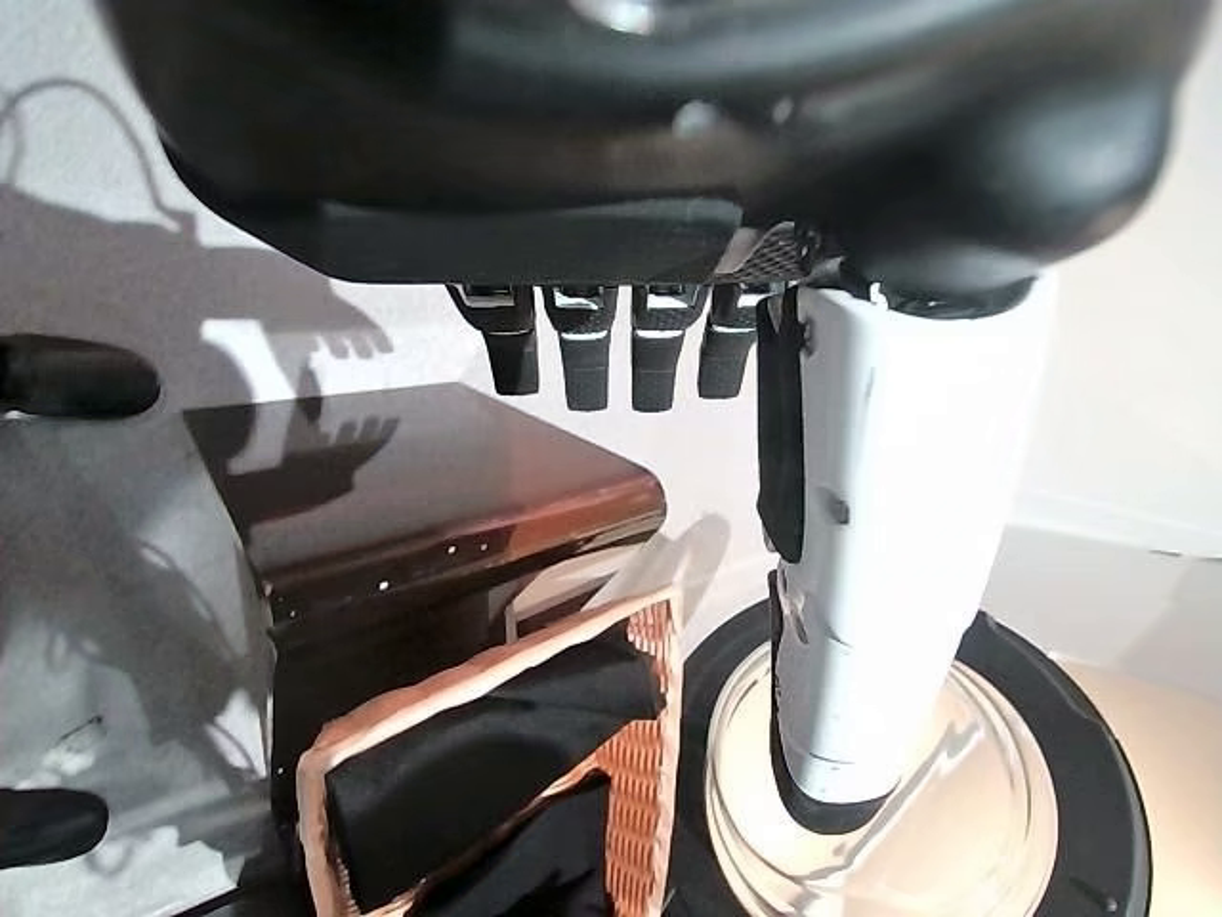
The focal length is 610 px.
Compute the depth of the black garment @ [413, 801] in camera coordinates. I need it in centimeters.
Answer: 32.0 cm
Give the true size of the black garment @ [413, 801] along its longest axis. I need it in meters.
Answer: 0.199 m
